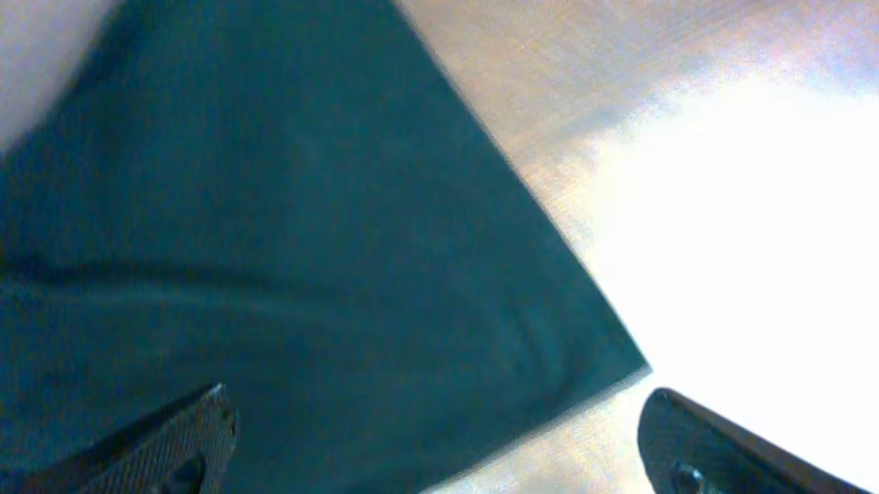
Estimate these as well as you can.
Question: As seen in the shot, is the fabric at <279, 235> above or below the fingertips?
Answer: Above

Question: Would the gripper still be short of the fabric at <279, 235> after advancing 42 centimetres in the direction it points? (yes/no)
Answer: No

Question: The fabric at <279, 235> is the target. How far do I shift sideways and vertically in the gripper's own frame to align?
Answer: 108 millimetres left, then 49 millimetres down

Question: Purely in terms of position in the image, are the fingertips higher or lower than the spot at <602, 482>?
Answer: Higher

